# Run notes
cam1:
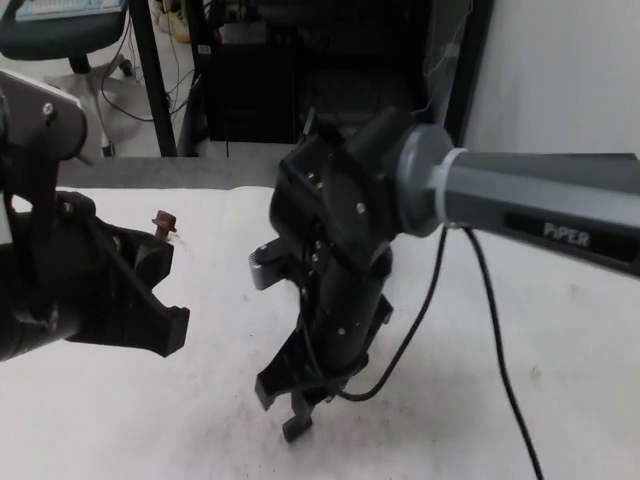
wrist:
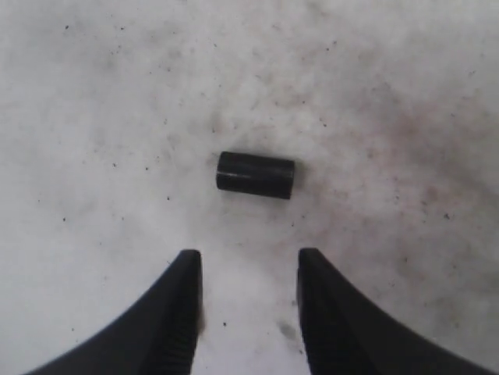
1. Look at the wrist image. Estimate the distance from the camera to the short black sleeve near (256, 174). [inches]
6
